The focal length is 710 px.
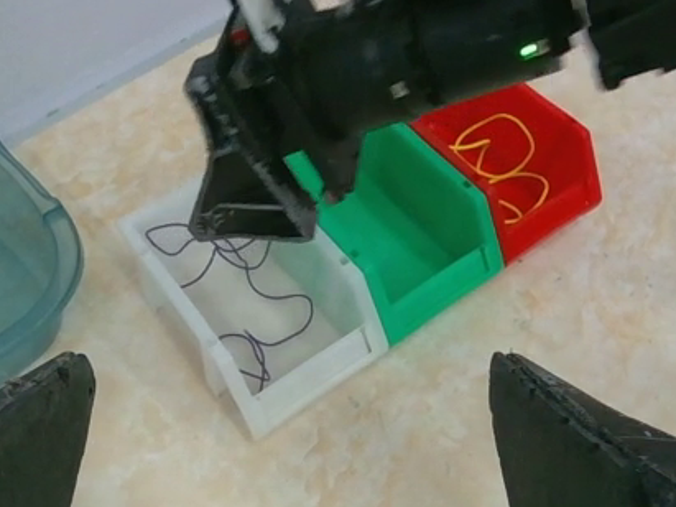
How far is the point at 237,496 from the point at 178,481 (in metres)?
0.043

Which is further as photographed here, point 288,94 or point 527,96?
point 527,96

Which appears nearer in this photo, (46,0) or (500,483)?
(500,483)

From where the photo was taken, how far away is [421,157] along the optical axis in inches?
22.47

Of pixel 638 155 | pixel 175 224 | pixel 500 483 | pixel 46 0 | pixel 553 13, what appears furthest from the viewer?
pixel 638 155

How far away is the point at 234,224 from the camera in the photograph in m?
0.375

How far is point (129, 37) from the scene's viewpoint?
71.0 centimetres

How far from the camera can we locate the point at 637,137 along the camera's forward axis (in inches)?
28.10

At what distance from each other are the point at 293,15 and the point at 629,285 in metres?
0.414

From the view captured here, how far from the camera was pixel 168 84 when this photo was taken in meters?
0.708

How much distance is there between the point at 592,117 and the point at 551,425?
0.668m

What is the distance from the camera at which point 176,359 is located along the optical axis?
535mm

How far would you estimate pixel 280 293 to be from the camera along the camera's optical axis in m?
0.573

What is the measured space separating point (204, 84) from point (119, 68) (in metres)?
0.461

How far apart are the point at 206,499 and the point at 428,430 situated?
167 millimetres

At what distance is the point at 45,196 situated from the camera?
0.514 meters

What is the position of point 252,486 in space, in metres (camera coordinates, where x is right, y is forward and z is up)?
(-0.060, 0.486, -0.162)

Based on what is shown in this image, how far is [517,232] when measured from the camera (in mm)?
575

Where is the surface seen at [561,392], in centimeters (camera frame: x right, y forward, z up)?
(3.6, 11.8, -2.3)

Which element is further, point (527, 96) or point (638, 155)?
point (638, 155)

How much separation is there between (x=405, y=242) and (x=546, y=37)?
13.46 inches

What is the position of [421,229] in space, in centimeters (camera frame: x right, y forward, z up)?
(7.0, 61.5, 2.0)

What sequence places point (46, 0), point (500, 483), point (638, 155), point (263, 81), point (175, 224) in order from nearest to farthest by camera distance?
point (263, 81) < point (500, 483) < point (175, 224) < point (46, 0) < point (638, 155)
